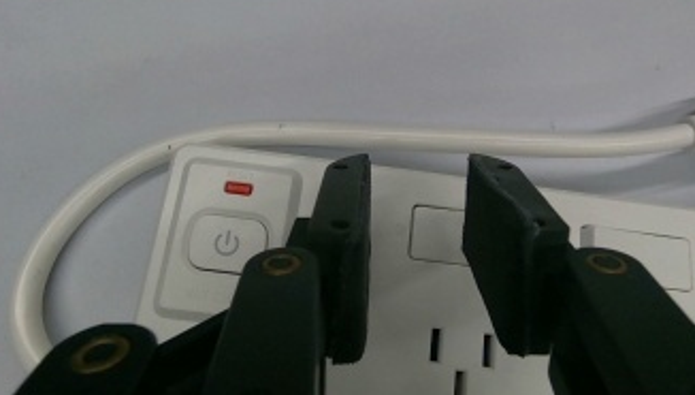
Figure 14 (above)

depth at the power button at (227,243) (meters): 0.11
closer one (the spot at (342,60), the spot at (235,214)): spot at (235,214)
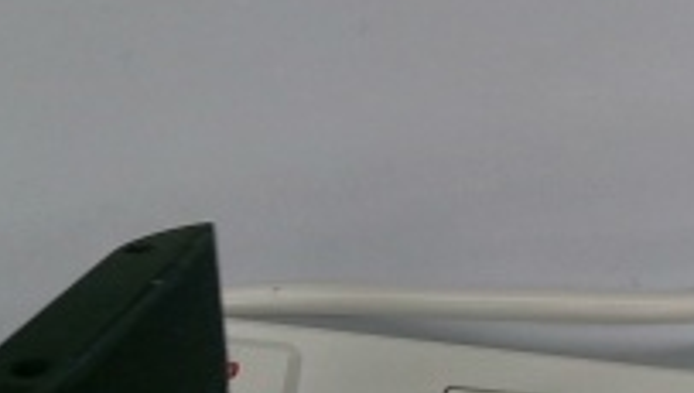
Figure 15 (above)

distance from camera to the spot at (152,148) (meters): 0.20
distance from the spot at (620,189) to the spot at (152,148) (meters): 0.12
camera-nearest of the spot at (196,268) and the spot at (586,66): spot at (196,268)
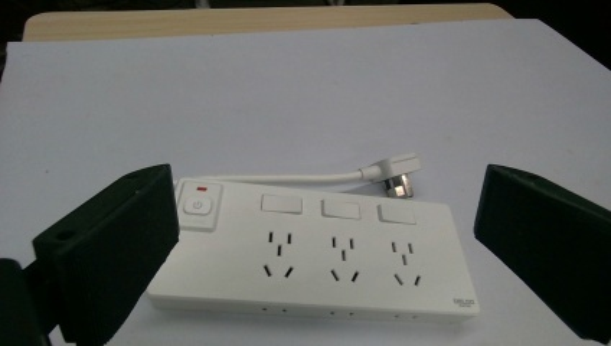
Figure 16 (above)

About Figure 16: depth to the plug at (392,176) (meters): 0.26
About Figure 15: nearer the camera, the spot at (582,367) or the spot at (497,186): spot at (582,367)
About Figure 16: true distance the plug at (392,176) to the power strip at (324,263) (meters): 0.09
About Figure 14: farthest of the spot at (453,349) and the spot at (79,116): spot at (79,116)
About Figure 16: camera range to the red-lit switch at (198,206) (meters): 0.21
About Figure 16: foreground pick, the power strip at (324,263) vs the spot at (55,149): power strip at (324,263)
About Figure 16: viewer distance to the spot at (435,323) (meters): 0.22
